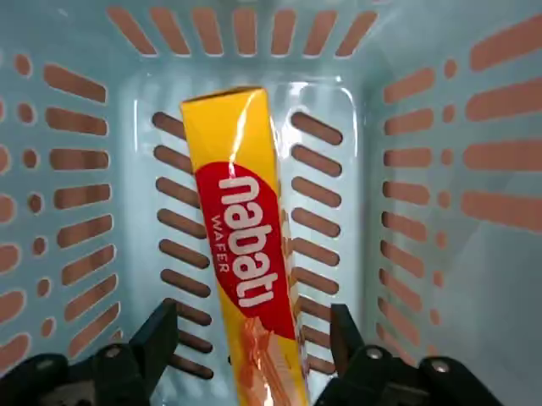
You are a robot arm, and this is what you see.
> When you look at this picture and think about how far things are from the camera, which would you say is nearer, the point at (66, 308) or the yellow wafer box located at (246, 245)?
yellow wafer box located at (246, 245)
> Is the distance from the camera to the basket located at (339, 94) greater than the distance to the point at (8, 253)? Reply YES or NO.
YES
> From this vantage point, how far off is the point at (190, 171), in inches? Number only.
8.9
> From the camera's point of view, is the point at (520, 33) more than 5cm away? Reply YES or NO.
YES
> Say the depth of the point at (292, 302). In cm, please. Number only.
15.3
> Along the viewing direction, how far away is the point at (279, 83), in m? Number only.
0.219
